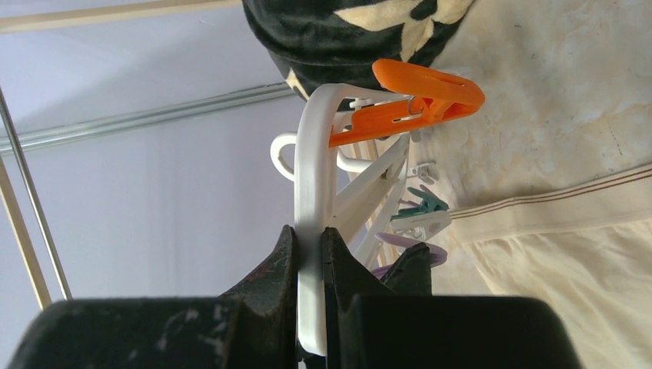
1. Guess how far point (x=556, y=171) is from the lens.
27.7cm
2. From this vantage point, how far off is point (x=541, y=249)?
31.3cm
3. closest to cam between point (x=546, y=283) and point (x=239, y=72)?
point (x=546, y=283)
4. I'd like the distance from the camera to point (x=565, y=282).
29.3cm
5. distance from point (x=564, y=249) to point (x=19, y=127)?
107.1cm
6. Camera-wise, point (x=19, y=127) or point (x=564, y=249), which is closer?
point (x=564, y=249)
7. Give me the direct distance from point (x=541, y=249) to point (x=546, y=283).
3.4cm
